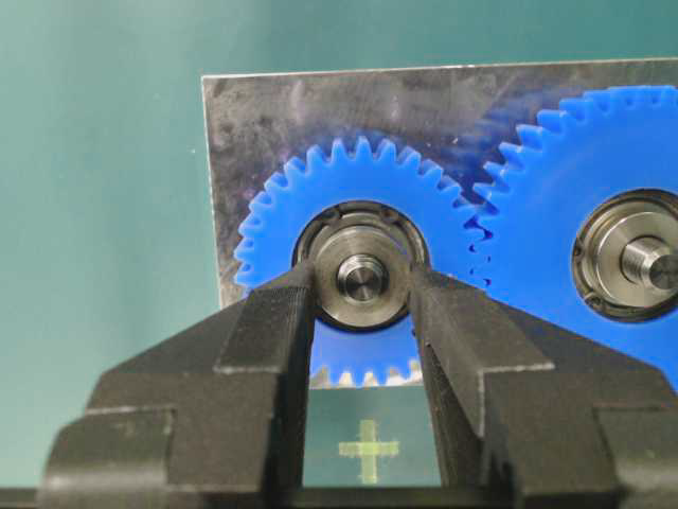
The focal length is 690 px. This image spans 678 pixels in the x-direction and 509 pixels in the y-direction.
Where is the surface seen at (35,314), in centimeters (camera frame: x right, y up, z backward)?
(-10.8, -1.6, -24.7)

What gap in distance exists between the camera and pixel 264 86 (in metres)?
0.202

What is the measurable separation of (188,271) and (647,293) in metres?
0.147

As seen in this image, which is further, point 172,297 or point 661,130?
point 172,297

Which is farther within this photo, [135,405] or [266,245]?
[266,245]

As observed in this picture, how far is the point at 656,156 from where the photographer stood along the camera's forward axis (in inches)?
6.57

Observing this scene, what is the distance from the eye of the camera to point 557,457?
7.4 centimetres

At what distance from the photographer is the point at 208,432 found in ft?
0.252

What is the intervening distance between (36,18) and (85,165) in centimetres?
4.9

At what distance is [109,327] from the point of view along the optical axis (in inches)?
9.72

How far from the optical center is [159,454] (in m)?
0.073

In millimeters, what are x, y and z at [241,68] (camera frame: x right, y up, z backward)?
(-32, 65, -225)

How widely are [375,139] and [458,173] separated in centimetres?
2.7

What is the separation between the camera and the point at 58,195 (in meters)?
0.236

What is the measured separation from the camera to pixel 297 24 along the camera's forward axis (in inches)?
8.73

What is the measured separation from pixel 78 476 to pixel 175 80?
0.178 m

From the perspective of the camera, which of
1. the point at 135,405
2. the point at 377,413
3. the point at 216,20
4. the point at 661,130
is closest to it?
the point at 135,405

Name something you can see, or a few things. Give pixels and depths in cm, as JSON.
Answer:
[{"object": "steel washer", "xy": [362, 310], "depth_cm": 18.0}, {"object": "grey metal plate", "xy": [266, 118], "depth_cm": 20.4}]
